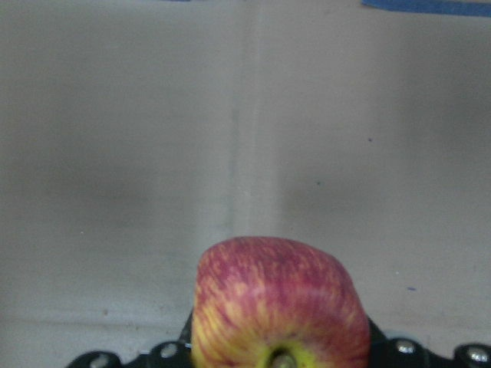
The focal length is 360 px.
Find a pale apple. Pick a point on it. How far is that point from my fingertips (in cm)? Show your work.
Where the fingertips would meet: pixel (273, 312), depth ≈ 16.0 cm
Pale apple: pixel (278, 306), depth ≈ 10.5 cm
Ahead = object depth - fingertip depth = 10.5 - 16.0 = -5.5 cm
Right of the fingertips ≈ -0.2 cm
Down from the fingertips ≈ -2.2 cm
Straight-line distance = sqrt(ahead^2 + right^2 + down^2) = sqrt((-5.5)^2 + (-0.2)^2 + (-2.2)^2) = 5.9 cm
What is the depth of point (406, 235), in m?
0.256
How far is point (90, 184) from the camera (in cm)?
25.5
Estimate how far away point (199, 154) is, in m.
0.255
